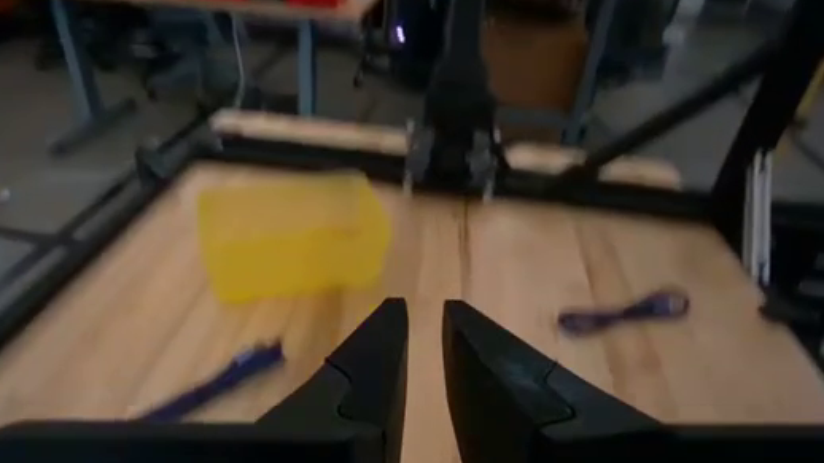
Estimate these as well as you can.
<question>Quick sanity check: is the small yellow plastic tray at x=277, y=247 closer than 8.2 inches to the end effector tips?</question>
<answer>No.</answer>
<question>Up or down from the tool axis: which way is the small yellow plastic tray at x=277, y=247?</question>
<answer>Down.</answer>
